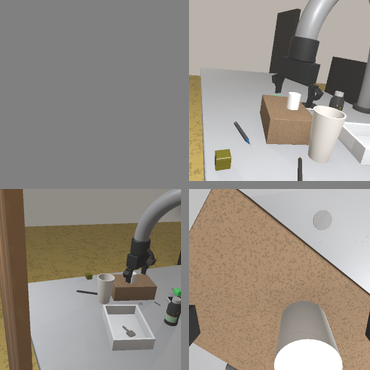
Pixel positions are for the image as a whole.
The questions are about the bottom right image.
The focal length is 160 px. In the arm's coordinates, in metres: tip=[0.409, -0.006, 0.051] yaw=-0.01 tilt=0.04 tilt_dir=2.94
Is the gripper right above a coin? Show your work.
Coin: pixel (322, 219)
Where the gripper would land: (284, 306)
Error right in the image ≈ 0.033 m
Error up in the image ≈ 0.063 m
Image right, in the arm's axes = (cos(yaw), sin(yaw)) = (cos(-0.01), sin(-0.01)) = (1.000, -0.010)
Image up, in the arm's axes = (-sin(yaw), cos(yaw)) = (0.010, 1.000)
Move = error right × image right + error up × image up = 0.033 × (1.000, -0.010) + 0.063 × (0.010, 1.000) = (0.034, 0.063) m
Goal = tip + move = (0.409, -0.006) + (0.034, 0.063) = (0.443, 0.057) m
Distance to move = √(0.034² + 0.063²) = 0.072 m
Lined up (within 0.02 m)? 0.072 ≥ 0.02, so no
